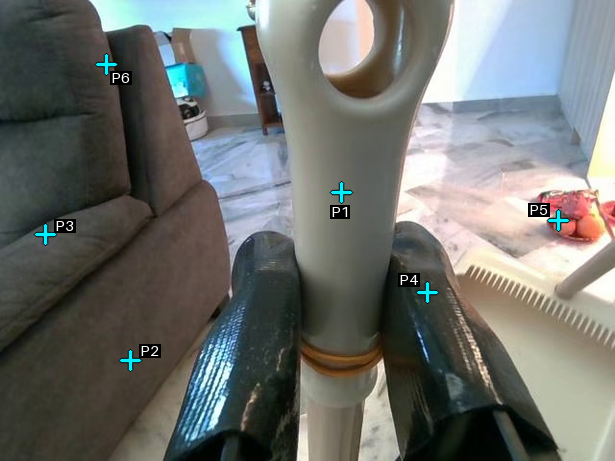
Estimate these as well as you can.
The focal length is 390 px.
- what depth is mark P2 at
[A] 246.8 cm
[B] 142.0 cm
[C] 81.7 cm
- C
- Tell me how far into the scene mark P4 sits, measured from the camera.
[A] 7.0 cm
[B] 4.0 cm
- A
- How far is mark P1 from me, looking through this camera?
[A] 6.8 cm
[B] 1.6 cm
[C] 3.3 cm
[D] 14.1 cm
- A
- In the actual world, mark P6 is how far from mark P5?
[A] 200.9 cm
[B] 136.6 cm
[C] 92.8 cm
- B
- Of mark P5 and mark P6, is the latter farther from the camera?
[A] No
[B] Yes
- A
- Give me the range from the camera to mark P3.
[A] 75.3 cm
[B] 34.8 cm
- A
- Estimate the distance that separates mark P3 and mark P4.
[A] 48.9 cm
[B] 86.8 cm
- B
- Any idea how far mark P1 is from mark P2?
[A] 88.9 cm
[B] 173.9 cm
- A
